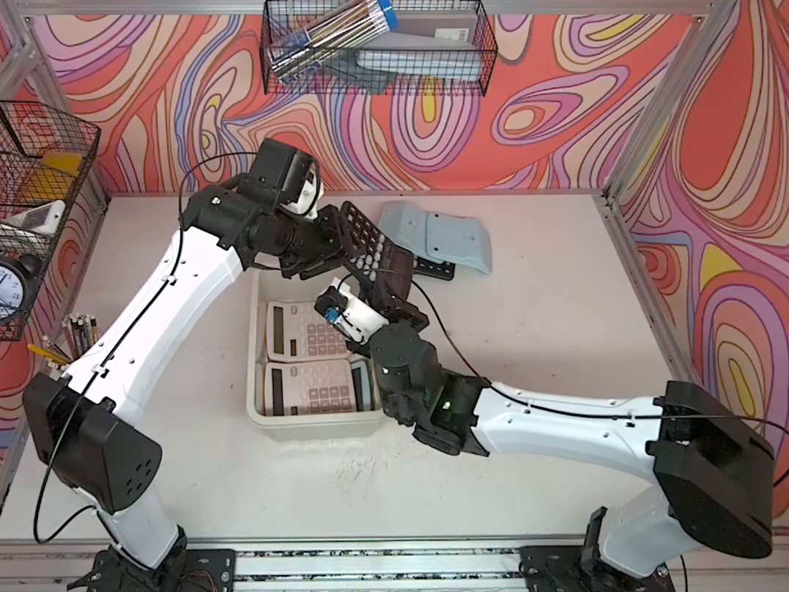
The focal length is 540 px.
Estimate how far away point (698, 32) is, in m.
0.946
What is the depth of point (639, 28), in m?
0.978
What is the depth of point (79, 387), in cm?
44.3
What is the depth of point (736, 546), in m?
0.440
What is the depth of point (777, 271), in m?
0.801
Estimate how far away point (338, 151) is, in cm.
118.6
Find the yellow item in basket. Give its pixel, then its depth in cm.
(51, 180), 79.6 cm
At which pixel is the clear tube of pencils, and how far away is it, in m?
(355, 24), 0.799 m
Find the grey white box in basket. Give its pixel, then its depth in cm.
(423, 42), 89.9 cm
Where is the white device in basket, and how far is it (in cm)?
(45, 218), 74.1 cm
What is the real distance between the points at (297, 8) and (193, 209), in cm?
52.1
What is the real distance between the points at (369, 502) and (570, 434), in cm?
41.4
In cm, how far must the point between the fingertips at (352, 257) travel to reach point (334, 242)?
10.8
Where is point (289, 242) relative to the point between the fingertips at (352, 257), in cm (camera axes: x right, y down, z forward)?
-7.8, -2.1, -13.7
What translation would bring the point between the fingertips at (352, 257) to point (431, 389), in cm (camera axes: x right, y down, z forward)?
8.4, 14.6, -15.2
